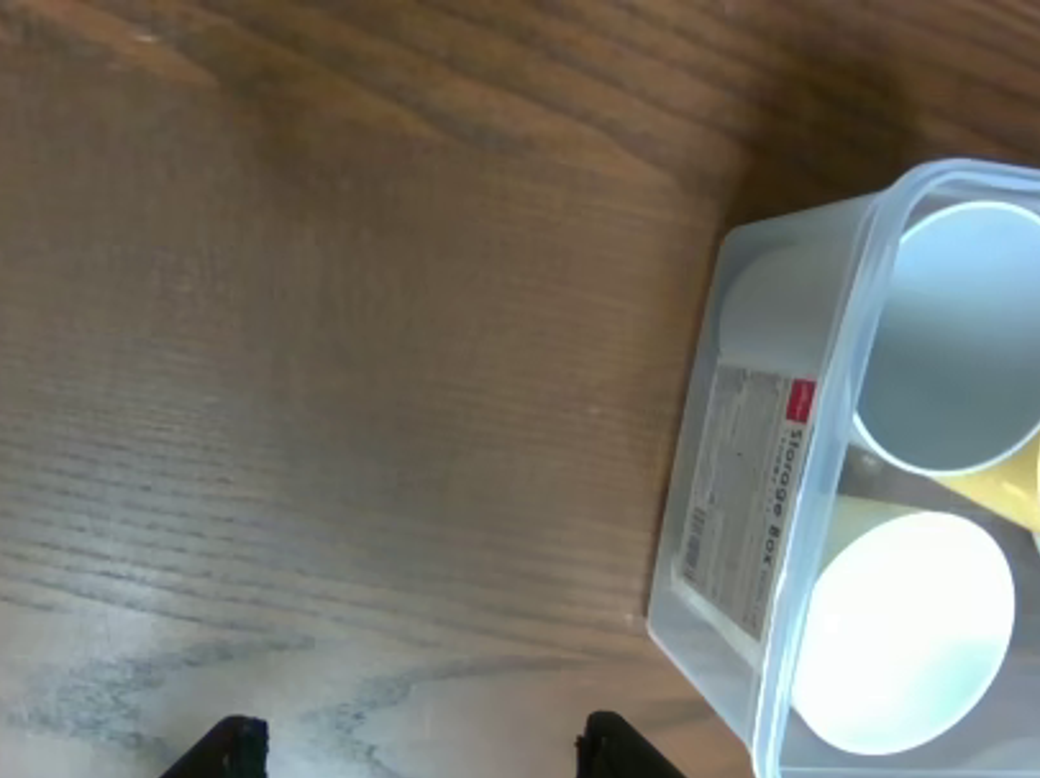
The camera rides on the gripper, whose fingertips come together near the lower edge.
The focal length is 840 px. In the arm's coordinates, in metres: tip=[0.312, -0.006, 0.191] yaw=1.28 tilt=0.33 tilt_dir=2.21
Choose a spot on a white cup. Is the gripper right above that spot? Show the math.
White cup: pixel (905, 635)
Where the gripper would land: (284, 449)
Error right in the image ≈ 0.178 m
Error up in the image ≈ -0.046 m
Image right, in the arm's axes = (cos(yaw), sin(yaw)) = (cos(1.28), sin(1.28)) = (0.287, 0.958)
Image up, in the arm's axes = (-sin(yaw), cos(yaw)) = (-0.958, 0.287)
Move = error right × image right + error up × image up = 0.178 × (0.287, 0.958) + (-0.046) × (-0.958, 0.287) = (0.095, 0.157) m
Target = tip + move = (0.312, -0.006) + (0.095, 0.157) = (0.407, 0.151) m
Length of the move = √(0.095² + 0.157²) = 0.184 m
Lined up (within 0.02 m)? 0.184 ≥ 0.02, so no
